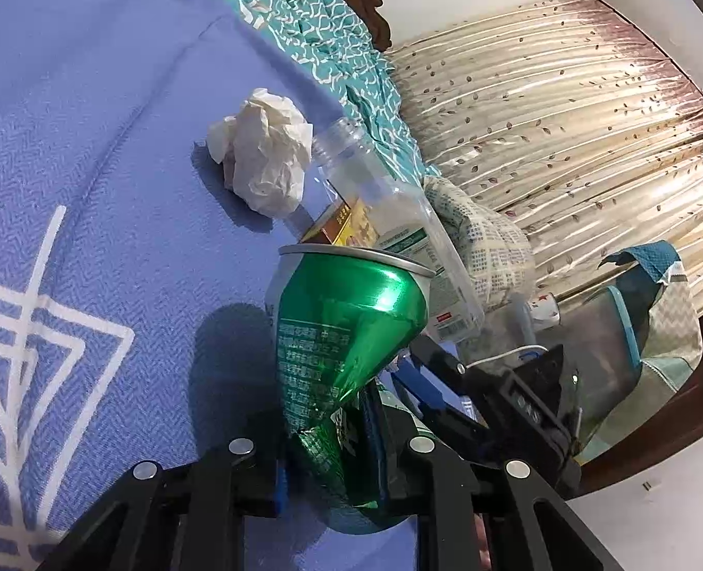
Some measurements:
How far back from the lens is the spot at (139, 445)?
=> 6.8 centimeters.
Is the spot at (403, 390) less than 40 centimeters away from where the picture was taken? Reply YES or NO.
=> YES.
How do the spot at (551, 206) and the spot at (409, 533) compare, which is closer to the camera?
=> The spot at (409, 533).
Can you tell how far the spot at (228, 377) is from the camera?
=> 11.1 centimeters.
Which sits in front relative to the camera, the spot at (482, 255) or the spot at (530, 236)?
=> The spot at (482, 255).
